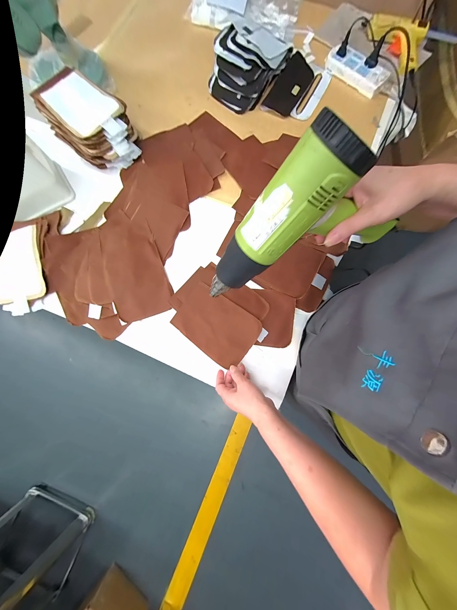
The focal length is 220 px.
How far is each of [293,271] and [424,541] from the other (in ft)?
1.47

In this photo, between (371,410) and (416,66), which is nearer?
(371,410)

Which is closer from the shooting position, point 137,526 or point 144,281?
point 144,281

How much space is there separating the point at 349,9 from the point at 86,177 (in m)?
0.97

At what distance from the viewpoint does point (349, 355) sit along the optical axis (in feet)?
0.77

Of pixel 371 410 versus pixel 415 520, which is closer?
pixel 415 520

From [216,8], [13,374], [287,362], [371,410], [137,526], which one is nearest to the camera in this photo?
[371,410]

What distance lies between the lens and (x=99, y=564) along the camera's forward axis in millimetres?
1094

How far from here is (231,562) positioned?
1.11m

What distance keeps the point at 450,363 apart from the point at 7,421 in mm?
2202

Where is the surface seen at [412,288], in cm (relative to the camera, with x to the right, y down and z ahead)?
(17.5, -1.5, 20.4)

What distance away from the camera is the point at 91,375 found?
1.81 metres

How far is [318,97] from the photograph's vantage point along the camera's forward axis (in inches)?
24.85

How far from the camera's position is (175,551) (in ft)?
4.24

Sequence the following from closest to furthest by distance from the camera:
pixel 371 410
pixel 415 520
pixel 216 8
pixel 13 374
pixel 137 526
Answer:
pixel 415 520 → pixel 371 410 → pixel 216 8 → pixel 137 526 → pixel 13 374

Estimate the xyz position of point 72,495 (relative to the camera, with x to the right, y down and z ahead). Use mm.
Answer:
(-878, 1072, 1208)

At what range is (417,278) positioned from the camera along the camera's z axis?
0.677 feet

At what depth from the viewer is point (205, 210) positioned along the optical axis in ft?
1.88

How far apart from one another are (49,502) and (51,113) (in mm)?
1797

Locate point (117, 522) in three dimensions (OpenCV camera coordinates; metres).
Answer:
(-0.633, 1.238, 1.226)

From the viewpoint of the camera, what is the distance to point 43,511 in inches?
47.10

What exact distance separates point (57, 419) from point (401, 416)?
212.4 centimetres

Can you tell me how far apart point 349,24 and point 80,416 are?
98.21 inches
